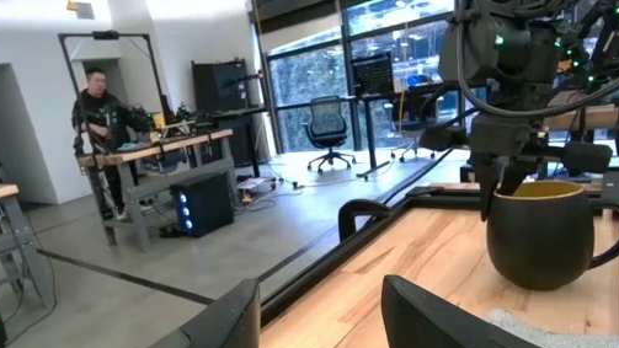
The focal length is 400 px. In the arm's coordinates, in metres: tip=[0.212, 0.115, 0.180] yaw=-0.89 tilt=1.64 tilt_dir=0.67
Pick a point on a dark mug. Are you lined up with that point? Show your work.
Dark mug: at (539, 229)
Going straight down, the gripper lands: below the image
Error right in the image ≈ 0.255 m
Error up in the image ≈ 0.308 m
Image right, in the arm's axes = (cos(yaw), sin(yaw)) = (cos(-0.89), sin(-0.89)) = (0.629, -0.777)
Image up, in the arm's axes = (-sin(yaw), cos(yaw)) = (0.777, 0.629)
Move = error right * image right + error up * image up = 0.255 * (0.629, -0.777) + 0.308 * (0.777, 0.629) = (0.400, -0.004) m
Goal = tip + move = (0.212, 0.115) + (0.400, -0.004) = (0.612, 0.111) m
Distance to move = sqrt(0.400^2 + (-0.004)^2) = 0.400 m
Lined up (within 0.02 m)? 0.400 >= 0.02, so no
